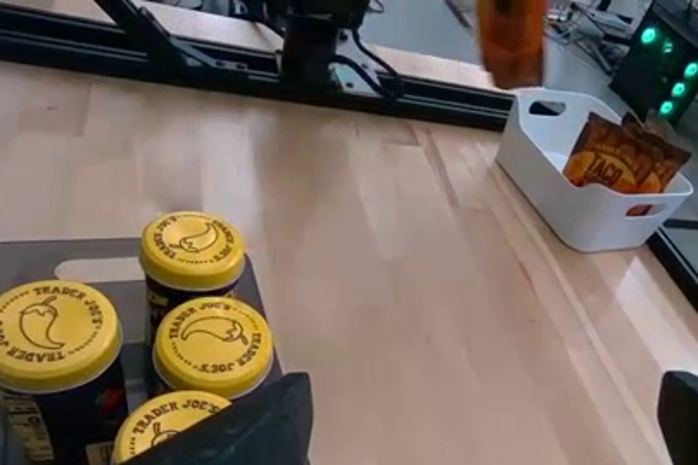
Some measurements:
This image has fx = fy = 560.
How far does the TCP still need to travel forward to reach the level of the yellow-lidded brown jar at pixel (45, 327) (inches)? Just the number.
4.4

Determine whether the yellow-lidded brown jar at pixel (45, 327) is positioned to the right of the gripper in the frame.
no

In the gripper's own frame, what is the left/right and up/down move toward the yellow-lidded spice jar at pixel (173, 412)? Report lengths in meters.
left 0.110, down 0.058

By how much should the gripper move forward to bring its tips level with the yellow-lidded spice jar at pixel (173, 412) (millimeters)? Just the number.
93

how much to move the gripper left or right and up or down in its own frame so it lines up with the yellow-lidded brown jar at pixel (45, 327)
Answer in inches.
left 6.5, down 1.2

